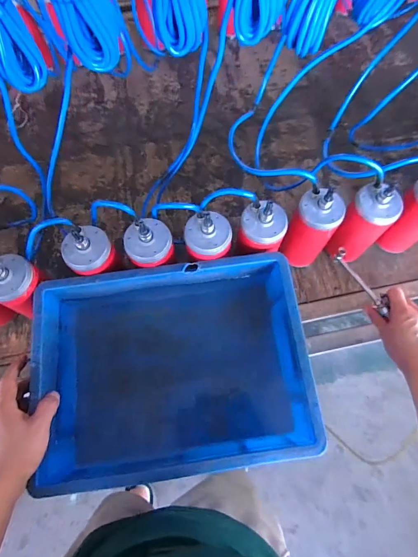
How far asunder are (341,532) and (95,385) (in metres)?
1.15

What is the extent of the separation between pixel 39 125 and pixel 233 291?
0.65m

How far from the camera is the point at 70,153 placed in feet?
2.54

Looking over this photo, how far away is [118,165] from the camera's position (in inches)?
29.36

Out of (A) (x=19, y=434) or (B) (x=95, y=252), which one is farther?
(B) (x=95, y=252)

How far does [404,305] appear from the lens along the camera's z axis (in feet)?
1.79

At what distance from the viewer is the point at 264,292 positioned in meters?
0.61

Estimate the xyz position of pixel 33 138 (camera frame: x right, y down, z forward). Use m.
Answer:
(-0.434, -0.346, 0.816)

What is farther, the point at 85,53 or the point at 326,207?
the point at 326,207

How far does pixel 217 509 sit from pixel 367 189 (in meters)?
0.56

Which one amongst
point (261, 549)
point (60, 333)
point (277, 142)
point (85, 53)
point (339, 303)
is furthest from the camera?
point (277, 142)

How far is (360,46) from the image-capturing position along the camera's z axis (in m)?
0.82

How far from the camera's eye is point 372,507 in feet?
3.85

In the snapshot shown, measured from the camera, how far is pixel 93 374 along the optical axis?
0.57 m

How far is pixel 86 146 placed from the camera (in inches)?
31.19

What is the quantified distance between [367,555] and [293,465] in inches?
14.51

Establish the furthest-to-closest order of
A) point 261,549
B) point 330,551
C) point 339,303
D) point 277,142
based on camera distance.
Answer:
1. point 330,551
2. point 277,142
3. point 339,303
4. point 261,549

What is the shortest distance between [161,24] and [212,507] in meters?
0.68

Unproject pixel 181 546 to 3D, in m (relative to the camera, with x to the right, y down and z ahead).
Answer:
(-0.033, 0.322, 0.396)

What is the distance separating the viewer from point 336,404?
1.28 m

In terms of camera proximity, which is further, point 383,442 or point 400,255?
point 383,442

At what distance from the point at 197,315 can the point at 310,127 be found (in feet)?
1.81

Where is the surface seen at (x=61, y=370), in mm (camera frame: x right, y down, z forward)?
(-243, 151, 542)
